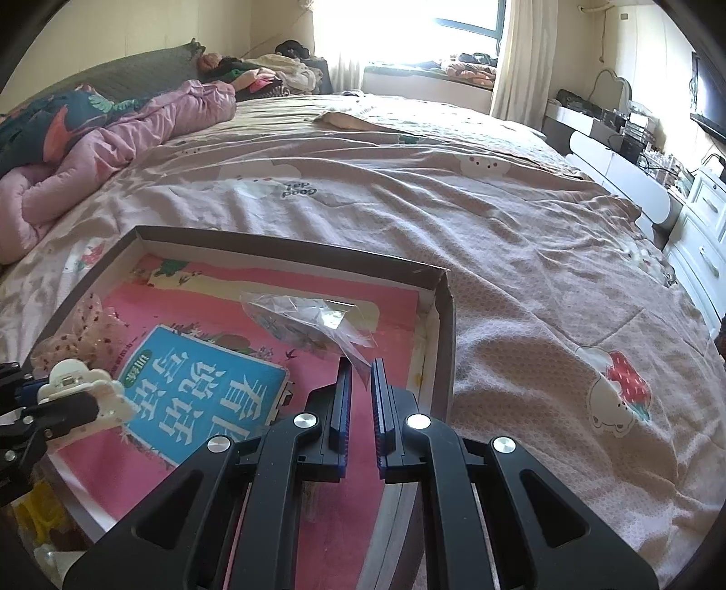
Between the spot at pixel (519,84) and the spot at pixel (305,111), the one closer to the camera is the spot at pixel (305,111).
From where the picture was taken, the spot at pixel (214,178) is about 14.7 inches away.
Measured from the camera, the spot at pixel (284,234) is 10.4 inches away.
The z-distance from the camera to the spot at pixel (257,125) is 27.7 inches.
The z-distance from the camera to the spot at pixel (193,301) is 7.7 inches.
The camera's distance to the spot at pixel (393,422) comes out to 3.2 inches.
